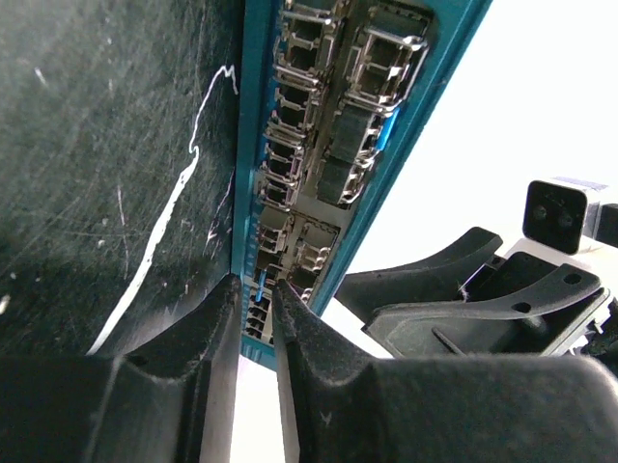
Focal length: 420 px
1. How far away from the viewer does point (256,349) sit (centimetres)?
It's 23.9 cm away.
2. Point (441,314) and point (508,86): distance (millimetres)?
About 507 mm.
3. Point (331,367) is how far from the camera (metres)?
Maybe 0.071 m.
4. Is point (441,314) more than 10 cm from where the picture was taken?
Yes.
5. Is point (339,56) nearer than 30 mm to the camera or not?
No.
